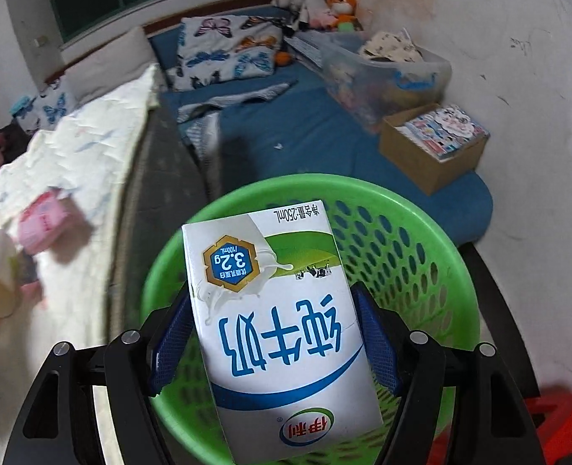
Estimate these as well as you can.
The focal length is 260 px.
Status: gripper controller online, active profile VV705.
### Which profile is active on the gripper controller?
The active profile is VV705.

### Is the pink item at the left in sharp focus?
No, the pink item at the left looks blurry.

### i need the depth for the white milk carton near (275, 326)
approximately 9.1 centimeters

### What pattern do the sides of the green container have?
Its sides have rows of oval holes.

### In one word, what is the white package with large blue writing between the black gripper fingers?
Carton

